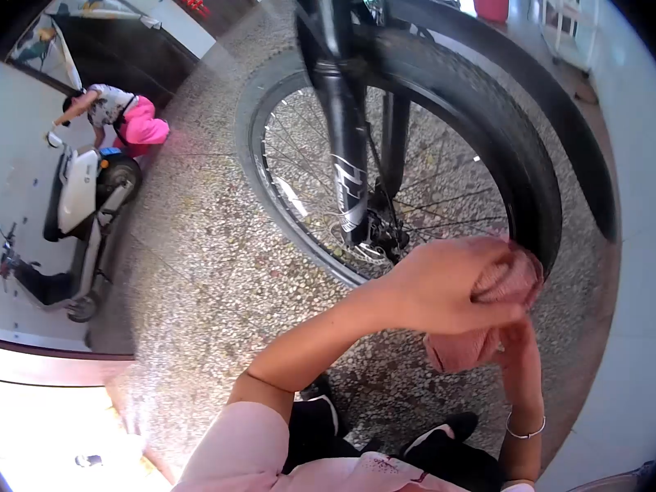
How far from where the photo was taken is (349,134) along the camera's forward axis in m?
0.213

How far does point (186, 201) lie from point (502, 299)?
4.431 feet

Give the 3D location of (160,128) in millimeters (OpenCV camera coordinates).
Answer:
(-1249, -909, 1445)

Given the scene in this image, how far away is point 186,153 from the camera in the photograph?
129.5 centimetres

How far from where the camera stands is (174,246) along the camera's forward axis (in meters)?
1.094

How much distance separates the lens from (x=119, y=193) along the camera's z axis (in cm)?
135.5

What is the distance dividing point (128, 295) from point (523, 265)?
5.750 ft

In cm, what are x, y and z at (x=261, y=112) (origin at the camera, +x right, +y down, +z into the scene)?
(-10.4, -21.3, 35.3)

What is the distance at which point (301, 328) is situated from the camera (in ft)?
0.829

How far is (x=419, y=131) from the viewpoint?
29.31 inches

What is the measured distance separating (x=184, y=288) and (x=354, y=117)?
1.090 metres

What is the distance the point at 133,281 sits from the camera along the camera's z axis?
1.228 m

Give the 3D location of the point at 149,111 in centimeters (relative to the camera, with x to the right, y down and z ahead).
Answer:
(-127.9, -100.3, 129.9)

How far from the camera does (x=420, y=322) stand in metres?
0.175

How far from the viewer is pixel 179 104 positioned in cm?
160.8

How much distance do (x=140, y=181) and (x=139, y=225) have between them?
0.368 meters

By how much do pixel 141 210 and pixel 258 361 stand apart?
1652 millimetres
